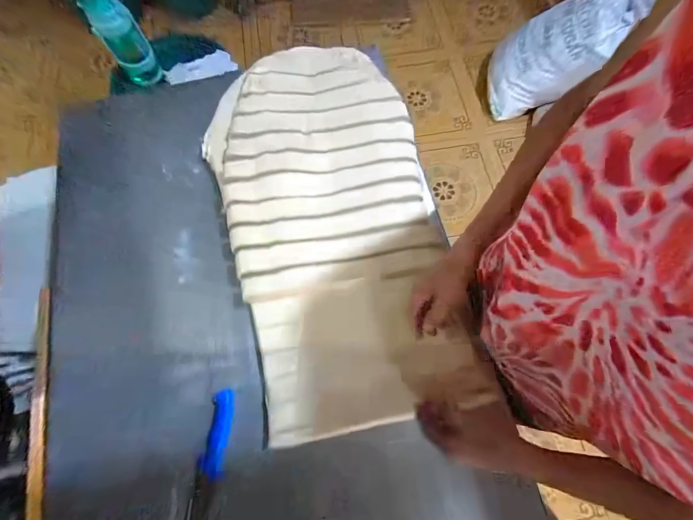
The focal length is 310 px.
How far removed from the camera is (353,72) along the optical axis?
69.7 centimetres

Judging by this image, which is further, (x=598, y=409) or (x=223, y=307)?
(x=223, y=307)

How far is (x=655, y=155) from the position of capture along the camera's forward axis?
8.36 inches

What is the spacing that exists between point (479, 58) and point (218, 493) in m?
2.25

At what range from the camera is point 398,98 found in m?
0.68

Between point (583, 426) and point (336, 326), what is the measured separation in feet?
1.25

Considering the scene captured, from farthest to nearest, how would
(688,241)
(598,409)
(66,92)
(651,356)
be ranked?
1. (66,92)
2. (598,409)
3. (651,356)
4. (688,241)

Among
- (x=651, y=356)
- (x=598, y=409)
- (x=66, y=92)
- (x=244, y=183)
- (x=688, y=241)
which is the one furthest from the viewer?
(x=66, y=92)

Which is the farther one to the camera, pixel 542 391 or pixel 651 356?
pixel 542 391

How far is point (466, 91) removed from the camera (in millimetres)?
1794

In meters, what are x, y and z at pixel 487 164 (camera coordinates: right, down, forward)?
(0.713, -0.481, 1.569)

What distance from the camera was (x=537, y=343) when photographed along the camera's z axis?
1.320 ft

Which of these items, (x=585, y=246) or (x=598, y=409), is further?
(x=598, y=409)

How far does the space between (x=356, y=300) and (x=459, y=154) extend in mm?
1317

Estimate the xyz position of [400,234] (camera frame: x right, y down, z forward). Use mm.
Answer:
(103, -49, 596)

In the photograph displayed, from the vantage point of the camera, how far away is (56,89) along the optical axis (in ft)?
5.63

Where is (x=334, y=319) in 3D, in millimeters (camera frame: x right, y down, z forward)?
(-23, 112, 579)

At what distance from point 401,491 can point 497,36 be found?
2227mm

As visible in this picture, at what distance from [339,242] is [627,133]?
1.422 feet

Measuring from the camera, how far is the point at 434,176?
156.3cm

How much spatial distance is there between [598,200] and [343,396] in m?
0.46

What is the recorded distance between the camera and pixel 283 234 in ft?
1.95

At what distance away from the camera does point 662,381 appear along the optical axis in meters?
0.26
